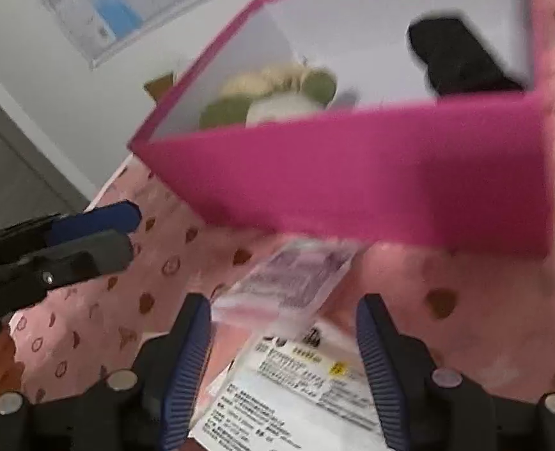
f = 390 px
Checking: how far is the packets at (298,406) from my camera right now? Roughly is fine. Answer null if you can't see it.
17 cm.

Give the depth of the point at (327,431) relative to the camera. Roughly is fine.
16 cm.

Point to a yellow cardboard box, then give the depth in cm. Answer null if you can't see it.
null

